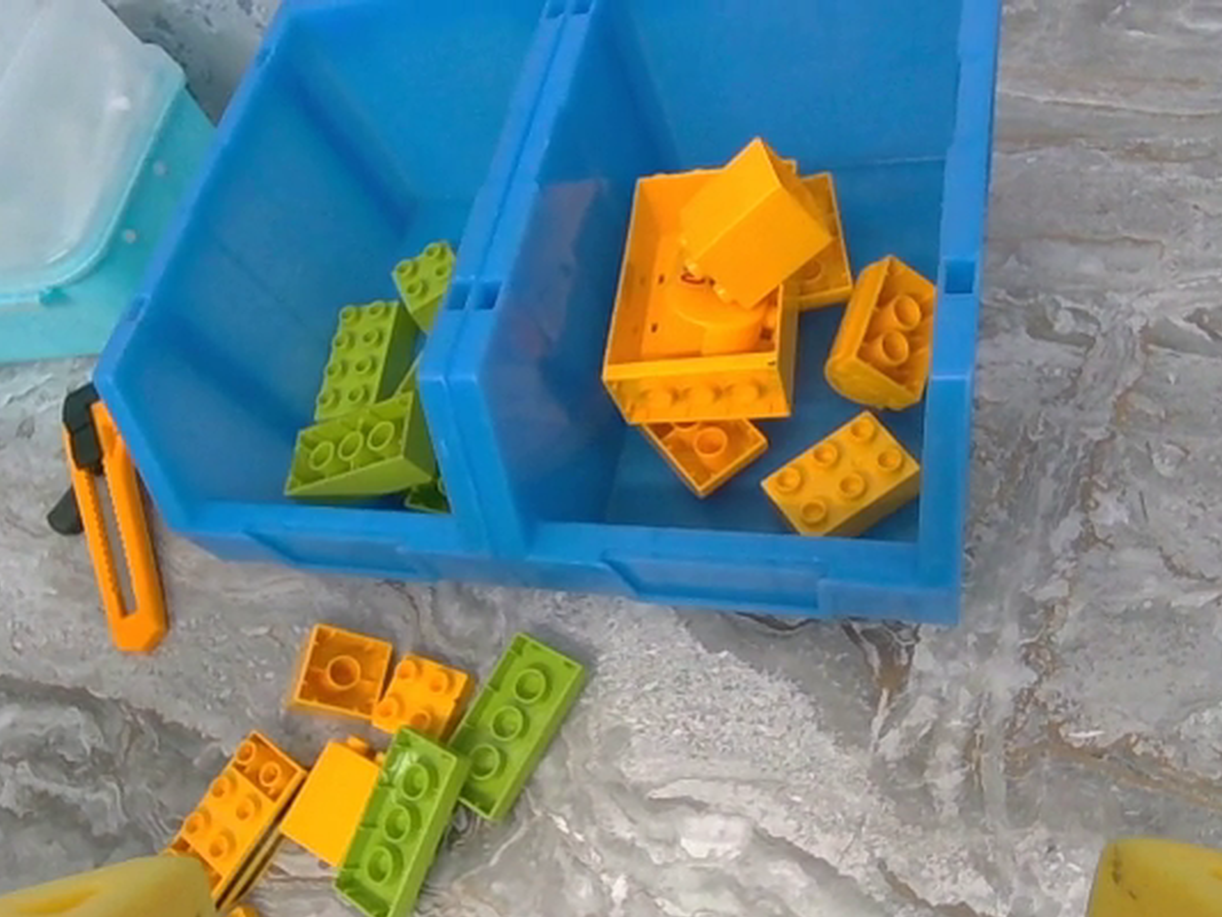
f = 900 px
| nearer the camera, the green lego at pixel [423, 276] or the green brick at pixel [413, 801] | green brick |
| distance from camera to the olive-green lego at pixel [372, 452] (centimetres) | 36.1 |
| physical length of the green brick at pixel [413, 801] (centimetres) | 6.4 |
| the bright blue open-top plastic bin at pixel [831, 81] ↔ the olive-green lego at pixel [372, 452] distance (centimetres) | 24.2 |
